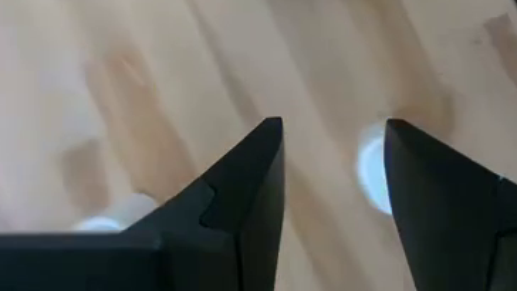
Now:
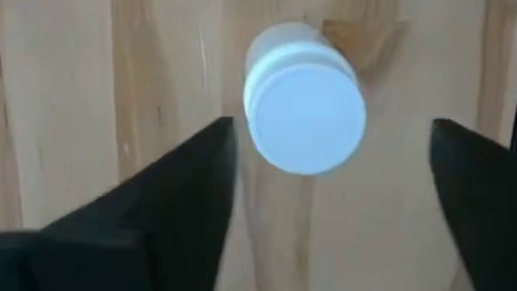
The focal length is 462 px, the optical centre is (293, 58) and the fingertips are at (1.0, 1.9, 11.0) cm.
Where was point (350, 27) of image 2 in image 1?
[412, 110]
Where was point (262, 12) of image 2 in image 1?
[353, 126]
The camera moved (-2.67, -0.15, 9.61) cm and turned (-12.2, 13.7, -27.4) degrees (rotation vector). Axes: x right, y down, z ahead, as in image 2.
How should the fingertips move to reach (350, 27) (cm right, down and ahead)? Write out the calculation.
Same point in image 1: (412, 110)
Lens distortion: small
With the camera's turn undone = (412, 110) rotated by (12.2, -13.7, 27.4) degrees = (289, 36)
Shift in x = 289 − 350 = -61 px
Pixels from centre = 289 − 293 = -4 px
Depth = (focal length × move right − pixels from centre × move ahead) / shift = (462 × (-2.67) − (-4) × 9.61) / (-61) = (-1233.54 − (-38.44)) / (-61) = -1195.1 / (-61) = 19.6 cm
Right of the camera = (x − centre x) × depth / focal length = (350 − 293) × 19.6 / 462 = 2.4 cm
Down from the camera = (y − centre y) × depth / focal length = (27 − 58) × 19.6 / 462 = -1.3 cm
From the fingertips = (right, down, depth) − fingertips = (2.4, -1.3, 19.6) − (1.0, 1.9, 11.0) = (1.4, -3.2, 8.6) cm
Is that point where the fingertips would close? no
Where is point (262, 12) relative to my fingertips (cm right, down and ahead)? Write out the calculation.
Same point in image 1: (353, 126)
Lens distortion: small
With the camera's turn undone = (353, 126) rotated by (12.2, -13.7, 27.4) degrees = (231, 24)
Shift in x = 231 − 262 = -31 px
Pixels from centre = 231 − 293 = -62 px
Depth = (focal length × move right − pixels from centre × move ahead) / shift = (462 × (-2.67) − (-62) × 9.61) / (-31) = (-1233.54 − (-595.82)) / (-31) = -637.72 / (-31) = 20.6 cm
Right of the camera = (x − centre x) × depth / focal length = (262 − 293) × 20.6 / 462 = -1.4 cm
Down from the camera = (y − centre y) × depth / focal length = (12 − 58) × 20.6 / 462 = -2.1 cm
From the fingertips = (right, down, depth) − fingertips = (-1.4, -2.1, 20.6) − (1.0, 1.9, 11.0) = (-2.4, -4.0, 9.6) cm
Is that point where the fingertips would close? no
